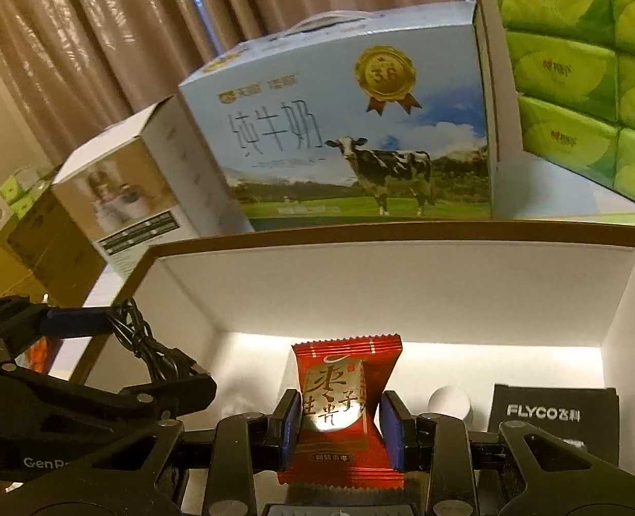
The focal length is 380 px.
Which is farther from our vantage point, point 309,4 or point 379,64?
point 309,4

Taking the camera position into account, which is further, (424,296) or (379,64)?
(379,64)

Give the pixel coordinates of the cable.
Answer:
(135, 332)

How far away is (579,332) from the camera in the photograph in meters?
0.214

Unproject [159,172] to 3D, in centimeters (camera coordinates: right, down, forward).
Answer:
(-15.8, -8.9, 35.3)

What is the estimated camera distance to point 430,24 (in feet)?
0.743

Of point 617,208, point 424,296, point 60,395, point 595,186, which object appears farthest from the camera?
point 595,186

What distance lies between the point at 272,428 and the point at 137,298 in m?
0.214

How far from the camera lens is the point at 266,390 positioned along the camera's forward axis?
0.292 m

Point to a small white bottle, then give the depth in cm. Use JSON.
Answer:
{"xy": [451, 402], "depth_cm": 19.2}

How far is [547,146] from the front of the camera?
1.234 ft

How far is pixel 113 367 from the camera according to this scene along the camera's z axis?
0.242m

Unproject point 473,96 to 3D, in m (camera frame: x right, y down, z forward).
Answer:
(0.112, -0.123, 0.249)

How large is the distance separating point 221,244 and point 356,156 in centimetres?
14.5

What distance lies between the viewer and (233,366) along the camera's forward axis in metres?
0.321

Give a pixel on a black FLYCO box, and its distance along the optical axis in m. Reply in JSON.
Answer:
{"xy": [553, 414], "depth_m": 0.165}

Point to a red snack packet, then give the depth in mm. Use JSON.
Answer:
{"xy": [338, 408], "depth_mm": 122}

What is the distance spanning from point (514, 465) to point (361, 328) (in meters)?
0.220

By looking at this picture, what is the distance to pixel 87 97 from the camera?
1172 mm

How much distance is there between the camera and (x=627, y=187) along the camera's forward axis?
0.299 metres
